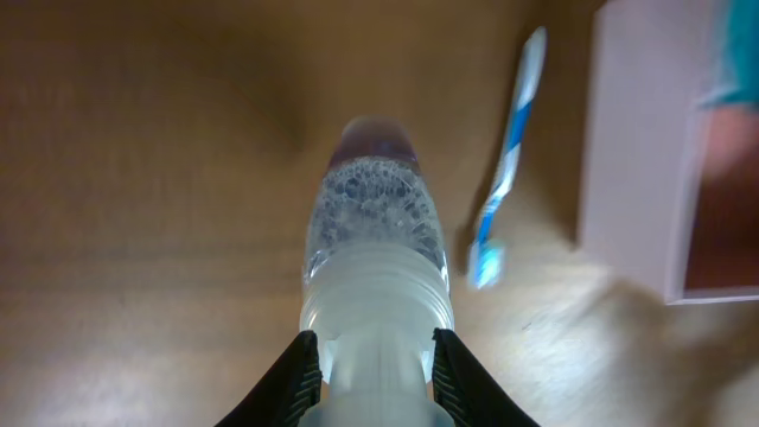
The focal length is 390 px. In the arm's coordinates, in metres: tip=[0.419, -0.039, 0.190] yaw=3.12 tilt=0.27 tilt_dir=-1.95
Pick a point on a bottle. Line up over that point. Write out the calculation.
Bottle: at (375, 268)
Where the gripper would land: (377, 351)
Offset right in the image ≈ 0.000 m
Offset up in the image ≈ 0.019 m
Image right, in the arm's axes = (cos(yaw), sin(yaw)) = (cos(3.12), sin(3.12)) = (-1.000, 0.022)
Image up, in the arm's axes = (-sin(yaw), cos(yaw)) = (-0.022, -1.000)
Move = offset right × image right + offset up × image up = 0.000 × (-1.000, 0.022) + 0.019 × (-0.022, -1.000) = (0.000, -0.019) m
Target = tip + move = (0.419, -0.039) + (0.000, -0.019) = (0.419, -0.058) m
Distance to move = √(0.000² + (-0.019)²) = 0.019 m
Lined up before the move (within 0.02 m)? 0.019 < 0.02, so yes
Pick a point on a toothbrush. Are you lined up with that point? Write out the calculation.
Toothbrush: at (489, 249)
Where the gripper would land: (377, 351)
Offset right in the image ≈ 0.103 m
Offset up in the image ≈ -0.032 m (measured in the arm's xy plane; from this camera angle, the point appears above the landing spot)
Image right, in the arm's axes = (cos(yaw), sin(yaw)) = (cos(3.12), sin(3.12)) = (-1.000, 0.022)
Image up, in the arm's axes = (-sin(yaw), cos(yaw)) = (-0.022, -1.000)
Move = offset right × image right + offset up × image up = 0.103 × (-1.000, 0.022) + (-0.032) × (-0.022, -1.000) = (-0.102, 0.034) m
Target = tip + move = (0.419, -0.039) + (-0.102, 0.034) = (0.317, -0.005) m
Distance to move = √((-0.102)² + 0.034²) = 0.108 m
Lined up (within 0.02 m)? 0.108 ≥ 0.02, so no
